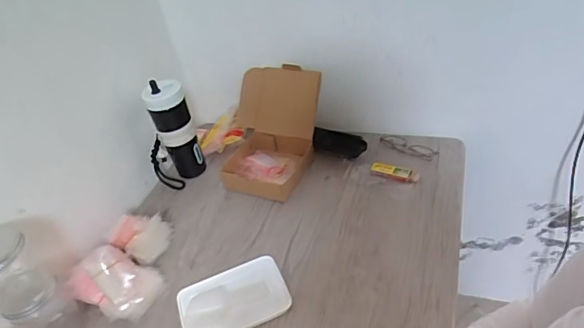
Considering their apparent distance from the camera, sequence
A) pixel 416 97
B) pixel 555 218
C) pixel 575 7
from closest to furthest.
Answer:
pixel 575 7, pixel 416 97, pixel 555 218

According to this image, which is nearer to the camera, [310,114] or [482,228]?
[310,114]

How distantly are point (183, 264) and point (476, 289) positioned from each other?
93.0 centimetres

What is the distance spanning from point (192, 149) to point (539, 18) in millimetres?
755

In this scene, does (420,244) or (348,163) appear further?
(348,163)

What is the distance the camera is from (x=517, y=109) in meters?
1.031

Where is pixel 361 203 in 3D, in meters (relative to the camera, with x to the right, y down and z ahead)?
(0.143, 0.082, 0.939)

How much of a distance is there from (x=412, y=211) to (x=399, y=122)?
26.2 centimetres

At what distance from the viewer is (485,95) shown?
3.265 ft

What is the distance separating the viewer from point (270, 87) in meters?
1.049

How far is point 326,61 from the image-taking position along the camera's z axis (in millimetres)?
1069

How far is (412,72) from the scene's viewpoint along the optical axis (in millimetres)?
972

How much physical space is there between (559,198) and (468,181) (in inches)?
8.90

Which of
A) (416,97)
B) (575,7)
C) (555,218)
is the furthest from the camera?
(555,218)

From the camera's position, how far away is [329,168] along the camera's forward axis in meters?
1.008

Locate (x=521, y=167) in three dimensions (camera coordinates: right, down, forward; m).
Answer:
(0.566, 0.008, 1.118)

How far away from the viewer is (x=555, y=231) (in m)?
1.173

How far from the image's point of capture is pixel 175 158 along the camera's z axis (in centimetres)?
103.4

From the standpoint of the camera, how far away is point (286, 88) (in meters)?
1.040

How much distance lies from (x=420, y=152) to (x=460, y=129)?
12.3cm

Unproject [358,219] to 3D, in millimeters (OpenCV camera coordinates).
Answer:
(134, 111, 907)

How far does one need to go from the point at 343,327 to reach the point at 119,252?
0.448 m
